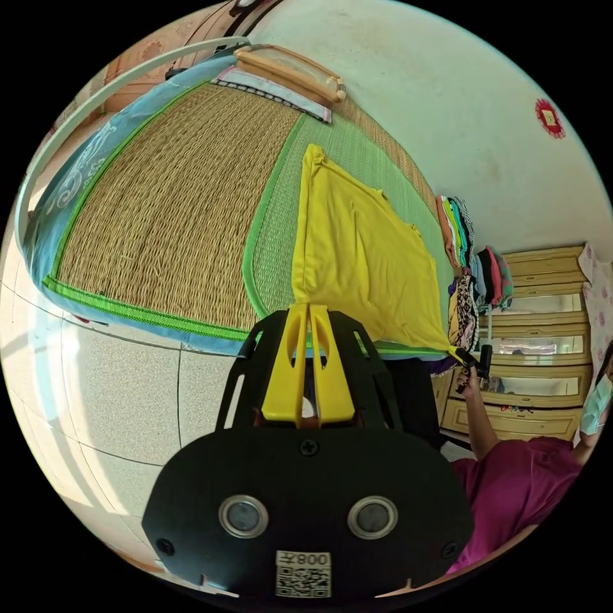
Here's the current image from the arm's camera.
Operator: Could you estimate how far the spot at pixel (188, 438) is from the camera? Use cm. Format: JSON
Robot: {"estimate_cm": 69.4}
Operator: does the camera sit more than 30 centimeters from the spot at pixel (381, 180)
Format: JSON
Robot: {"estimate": true}
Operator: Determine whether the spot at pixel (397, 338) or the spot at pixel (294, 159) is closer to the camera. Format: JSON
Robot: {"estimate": "spot at pixel (294, 159)"}
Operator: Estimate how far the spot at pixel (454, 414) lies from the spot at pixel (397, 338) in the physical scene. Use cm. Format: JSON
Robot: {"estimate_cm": 221.9}
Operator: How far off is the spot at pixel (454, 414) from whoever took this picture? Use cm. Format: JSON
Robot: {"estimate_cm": 153.5}
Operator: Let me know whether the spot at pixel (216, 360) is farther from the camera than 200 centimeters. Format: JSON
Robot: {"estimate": false}
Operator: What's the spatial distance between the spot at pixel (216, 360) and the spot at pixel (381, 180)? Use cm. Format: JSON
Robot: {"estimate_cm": 111.6}
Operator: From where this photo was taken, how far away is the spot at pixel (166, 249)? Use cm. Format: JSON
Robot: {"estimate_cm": 20.5}
